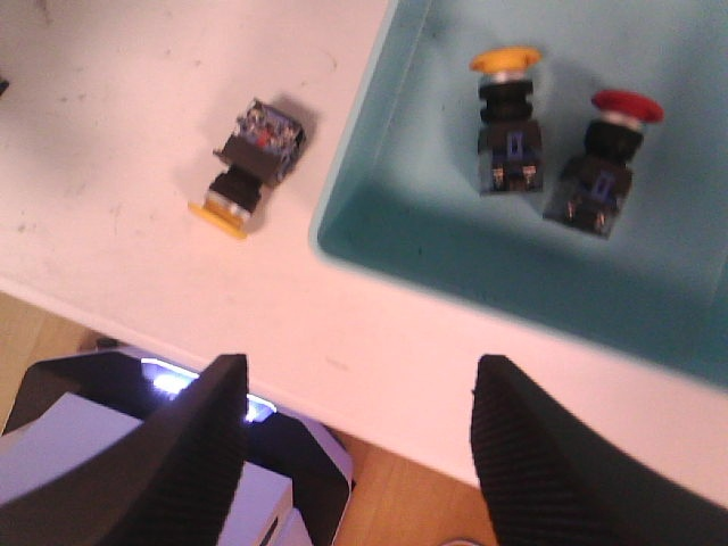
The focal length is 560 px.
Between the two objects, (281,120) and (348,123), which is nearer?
(348,123)

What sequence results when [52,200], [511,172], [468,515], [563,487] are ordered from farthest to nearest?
[468,515] → [52,200] → [511,172] → [563,487]

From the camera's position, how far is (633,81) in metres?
0.34

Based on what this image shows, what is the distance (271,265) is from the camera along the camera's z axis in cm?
34.9

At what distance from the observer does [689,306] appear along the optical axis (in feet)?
1.09

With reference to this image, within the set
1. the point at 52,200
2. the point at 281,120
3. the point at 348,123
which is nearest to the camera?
the point at 348,123

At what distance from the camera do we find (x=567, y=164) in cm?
32.2

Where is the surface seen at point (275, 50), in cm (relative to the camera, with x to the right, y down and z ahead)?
(-5.8, -13.3, 35.3)

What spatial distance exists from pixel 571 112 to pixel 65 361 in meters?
0.96

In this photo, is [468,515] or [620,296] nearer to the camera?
[620,296]

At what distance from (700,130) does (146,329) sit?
1.174ft

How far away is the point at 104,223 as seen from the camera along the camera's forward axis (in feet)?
1.15

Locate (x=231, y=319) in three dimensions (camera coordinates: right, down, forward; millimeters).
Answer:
(-86, 36, 348)

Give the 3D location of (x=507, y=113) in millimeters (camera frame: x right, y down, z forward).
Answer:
(75, -80, 301)

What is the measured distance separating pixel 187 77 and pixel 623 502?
0.35 meters

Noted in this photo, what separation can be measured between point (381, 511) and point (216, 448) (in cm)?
129.3

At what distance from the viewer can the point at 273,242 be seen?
0.35 metres

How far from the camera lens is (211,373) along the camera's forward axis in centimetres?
10.2

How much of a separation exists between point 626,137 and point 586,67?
0.06 meters

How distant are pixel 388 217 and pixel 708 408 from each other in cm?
22.5

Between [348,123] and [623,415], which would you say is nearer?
[348,123]

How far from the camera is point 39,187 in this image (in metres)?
0.35

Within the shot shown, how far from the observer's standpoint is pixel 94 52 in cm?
35.2
